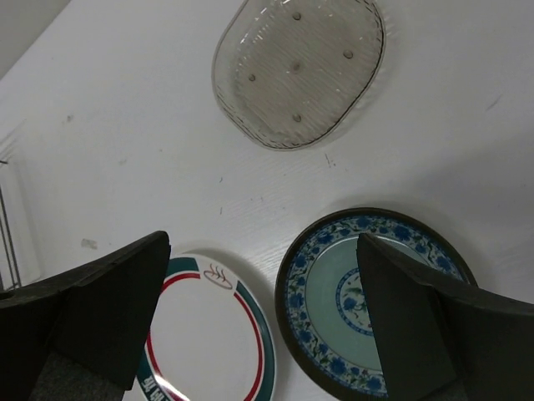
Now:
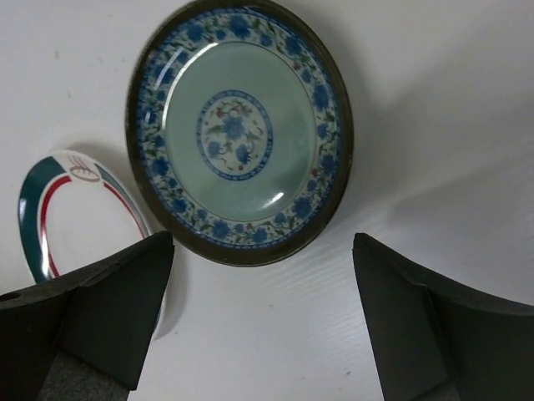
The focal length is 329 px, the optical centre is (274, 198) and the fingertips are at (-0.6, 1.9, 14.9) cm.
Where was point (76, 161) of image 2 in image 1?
[216, 270]
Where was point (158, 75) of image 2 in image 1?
[319, 237]
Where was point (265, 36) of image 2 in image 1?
[421, 246]
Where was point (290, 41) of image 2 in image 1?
[443, 260]
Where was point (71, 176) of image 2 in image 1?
[201, 276]
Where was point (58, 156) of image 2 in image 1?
[200, 260]
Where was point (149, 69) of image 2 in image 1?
[316, 233]
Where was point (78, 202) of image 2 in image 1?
[200, 299]
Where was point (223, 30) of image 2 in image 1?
[387, 229]
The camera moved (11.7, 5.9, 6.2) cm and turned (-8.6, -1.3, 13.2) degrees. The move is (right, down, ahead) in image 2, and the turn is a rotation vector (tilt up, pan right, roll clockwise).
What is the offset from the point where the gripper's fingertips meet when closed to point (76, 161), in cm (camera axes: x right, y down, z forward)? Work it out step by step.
Same point in image 1: (216, 270)
Lens distortion: small
Corrected for the turn = (216, 270) rotated by (8.6, 1.3, -13.2) degrees = (237, 230)
Parallax in x = 237 - 76 = 161 px
Pixels from centre = 237 - 274 = -37 px
Depth = (focal length · move right - pixels from centre · move ahead) / parallax = (329 · 11.7 - (-37) · 6.2) / 161 = (3849.3 - (-229.4)) / 161 = 4078.7 / 161 = 25.3 cm
Right of the camera ≈ -15.4 cm
Down from the camera ≈ -2.8 cm
Offset = (right, down, depth) - fingertips = (-15.4, -2.8, 25.3) - (-0.6, 1.9, 14.9) = (-14.8, -4.7, 10.4) cm
Between the fingers? no
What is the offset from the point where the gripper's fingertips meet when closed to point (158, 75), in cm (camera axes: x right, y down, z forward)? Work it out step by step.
Same point in image 1: (319, 237)
Lens distortion: small
Corrected for the turn = (319, 237) rotated by (8.6, 1.3, -13.2) degrees = (328, 176)
Parallax in x = 328 - 158 = 170 px
Pixels from centre = 328 - 274 = 54 px
Depth = (focal length · move right - pixels from centre · move ahead) / parallax = (329 · 11.7 - 54 · 6.2) / 170 = (3849.3 - 334.8) / 170 = 3514.5 / 170 = 20.7 cm
Right of the camera = (x - centre x) · depth / focal length = (158 - 274) · 20.7 / 329 = -7.3 cm
Down from the camera = (y - centre y) · depth / focal length = (75 - 198) · 20.7 / 329 = -7.7 cm
Offset = (right, down, depth) - fingertips = (-7.3, -7.7, 20.7) - (-0.6, 1.9, 14.9) = (-6.7, -9.6, 5.8) cm
Between the fingers? no
